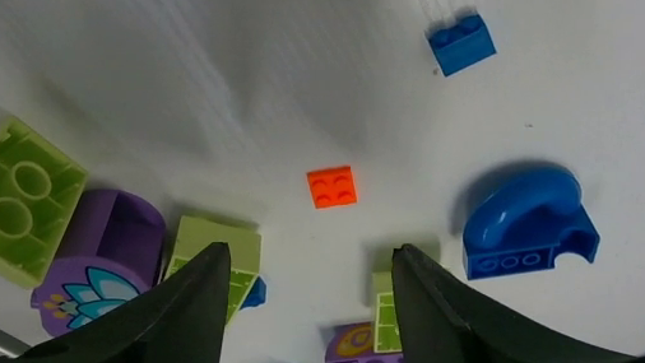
Prompt: Distance between end-effector fingertips and the larger lime green block at x=5, y=206, in cm? Digits only.
Response: 9.1

Prompt: What advance is still needed to bring the fingertips level with the lime green brick at x=388, y=334, in cm? Digits only.
Response: 1.1

Prompt: I want to know how far the tiny blue lego at x=460, y=45 is from the camera. Use cm. Digits only.
Response: 13.9

Prompt: I need to line up with the tiny blue lego at x=460, y=45. How far sideways, in cm? Digits only. Positive means right.
Response: 4.3

Prompt: Does the direction the gripper faces take it within 4.4 cm of the lime green brick at x=388, y=334? Return a boolean.
Response: False

